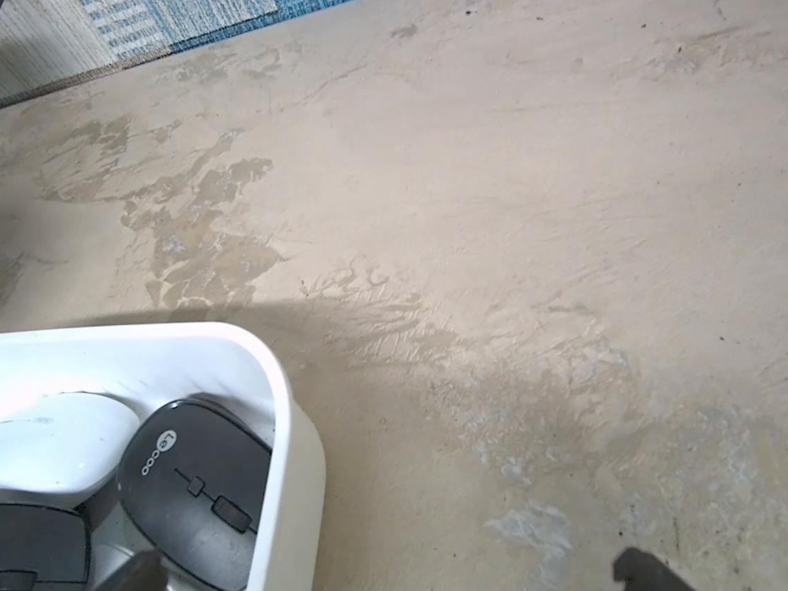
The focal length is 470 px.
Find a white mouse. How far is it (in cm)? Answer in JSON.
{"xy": [52, 451], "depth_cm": 22.7}
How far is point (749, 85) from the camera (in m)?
0.266
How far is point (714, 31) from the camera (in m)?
0.293
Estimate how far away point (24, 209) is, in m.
0.422
